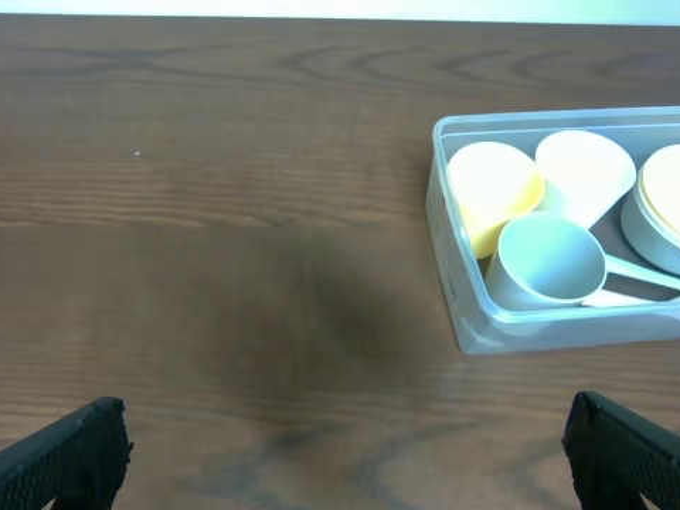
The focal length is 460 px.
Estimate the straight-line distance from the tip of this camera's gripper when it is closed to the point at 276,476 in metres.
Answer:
0.263

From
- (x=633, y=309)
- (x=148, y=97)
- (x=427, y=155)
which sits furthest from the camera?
(x=148, y=97)

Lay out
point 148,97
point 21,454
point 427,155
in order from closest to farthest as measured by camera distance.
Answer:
point 21,454 → point 427,155 → point 148,97

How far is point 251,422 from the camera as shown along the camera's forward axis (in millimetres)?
343

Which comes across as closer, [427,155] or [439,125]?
[439,125]

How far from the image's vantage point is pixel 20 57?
1.845 feet

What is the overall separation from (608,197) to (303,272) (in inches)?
10.05

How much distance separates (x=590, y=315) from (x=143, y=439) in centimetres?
32.3

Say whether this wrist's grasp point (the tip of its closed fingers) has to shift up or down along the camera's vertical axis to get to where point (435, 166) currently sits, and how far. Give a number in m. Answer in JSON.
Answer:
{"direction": "up", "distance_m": 0.107}

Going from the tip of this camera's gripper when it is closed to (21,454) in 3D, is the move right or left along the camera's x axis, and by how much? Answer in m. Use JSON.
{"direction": "left", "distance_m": 0.046}

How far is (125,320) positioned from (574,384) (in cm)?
37.0

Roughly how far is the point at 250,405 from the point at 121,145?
1.039 feet

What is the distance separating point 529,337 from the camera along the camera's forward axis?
0.345 meters

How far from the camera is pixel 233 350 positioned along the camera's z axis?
37.2 centimetres

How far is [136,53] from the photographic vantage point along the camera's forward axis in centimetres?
57.3

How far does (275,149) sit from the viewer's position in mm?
491

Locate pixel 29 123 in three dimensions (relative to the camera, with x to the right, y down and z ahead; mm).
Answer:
(-343, -145, 502)

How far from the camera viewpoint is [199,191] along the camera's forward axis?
1.499ft

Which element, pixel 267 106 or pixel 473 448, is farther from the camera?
pixel 267 106

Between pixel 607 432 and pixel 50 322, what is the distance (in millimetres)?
415

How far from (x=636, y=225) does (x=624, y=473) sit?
0.387m

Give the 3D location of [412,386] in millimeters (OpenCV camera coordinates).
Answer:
(57, 103, 362)

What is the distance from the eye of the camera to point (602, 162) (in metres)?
0.372

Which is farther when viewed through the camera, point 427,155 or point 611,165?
point 427,155

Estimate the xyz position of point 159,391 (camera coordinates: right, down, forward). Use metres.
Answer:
(-0.139, 0.105, 0.352)

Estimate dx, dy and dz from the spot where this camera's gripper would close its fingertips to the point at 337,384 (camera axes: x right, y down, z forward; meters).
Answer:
(-0.001, 0.068, 0.265)

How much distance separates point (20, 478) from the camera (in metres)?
0.065
